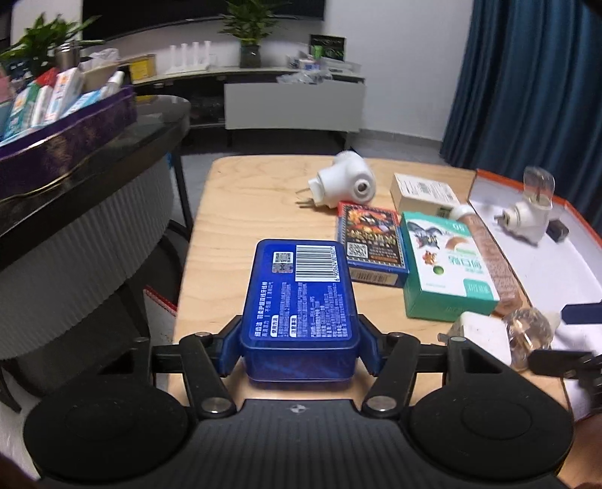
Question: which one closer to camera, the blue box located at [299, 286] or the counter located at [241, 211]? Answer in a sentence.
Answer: Of the counter located at [241, 211] and the blue box located at [299, 286], the one nearer the lens is the blue box.

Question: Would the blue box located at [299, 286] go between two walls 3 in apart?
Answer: yes

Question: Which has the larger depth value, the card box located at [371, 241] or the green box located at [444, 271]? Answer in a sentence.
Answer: In this photo, of the card box located at [371, 241] and the green box located at [444, 271], the more distant one is the card box.

